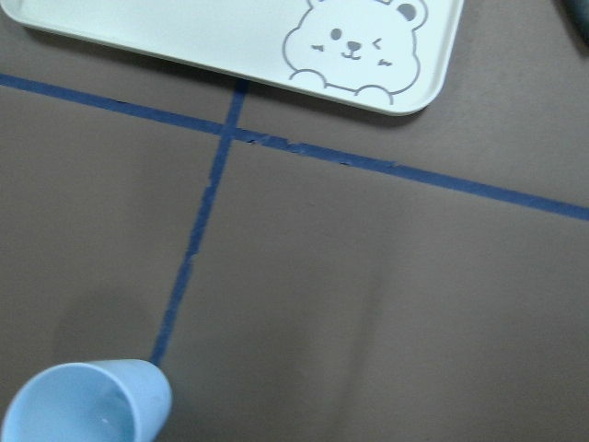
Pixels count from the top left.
Which is nearer to the camera, would you say: the spot at <394, 83> or the spot at <84, 419>? Tell me briefly.
Answer: the spot at <84, 419>
If I drew a straight line from the spot at <245, 16> to the spot at <382, 86>, how long would it be? A rough figure will do. Tell me briefly.
Answer: Close to 129 millimetres.
How far does the spot at <129, 332> sit from the spot at <84, 419>? A rough figure will do. Tell me briefly.
Answer: Close to 63 millimetres.
How far is the spot at <129, 332> from where the picture was taken? A rough figure will do. Tell me briefly.
Answer: 320 millimetres, roughly.
The spot at <191, 77> to the spot at <310, 314>, how far? A rough figure will do. Tell me briefly.
Answer: I'd say 214 millimetres.
depth of the spot at <245, 16>
A rough figure will do. Tell me briefly.
Answer: That's 356 millimetres.
